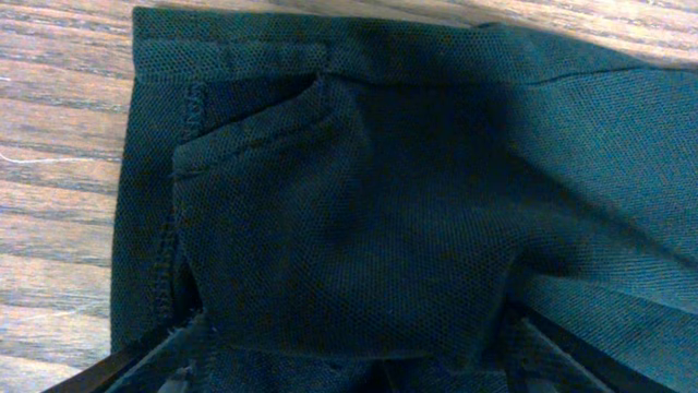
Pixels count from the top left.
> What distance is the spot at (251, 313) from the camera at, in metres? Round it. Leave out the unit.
0.09
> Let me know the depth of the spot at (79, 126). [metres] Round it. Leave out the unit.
0.09
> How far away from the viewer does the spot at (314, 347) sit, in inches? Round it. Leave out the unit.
3
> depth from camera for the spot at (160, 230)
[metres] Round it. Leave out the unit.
0.09
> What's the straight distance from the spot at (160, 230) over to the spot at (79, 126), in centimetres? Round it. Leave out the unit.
4
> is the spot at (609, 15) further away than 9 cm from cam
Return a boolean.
true
